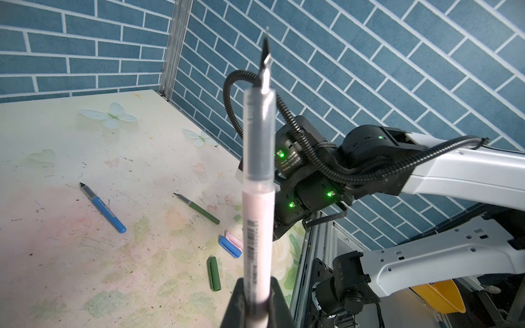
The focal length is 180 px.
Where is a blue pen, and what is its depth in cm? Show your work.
Location: (103, 208)
Edge pixels: (80, 182), (124, 232)
Apparent span = √((124 - 80)² + (232 - 182)²) = 67 px
Physical span ≈ 12.5 cm
Distance from the camera = focal length · physical span / apparent span = 180 · 12.5 / 67 = 33.6 cm
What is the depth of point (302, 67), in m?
0.52
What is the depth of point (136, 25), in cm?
49.7
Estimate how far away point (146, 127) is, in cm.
52.4
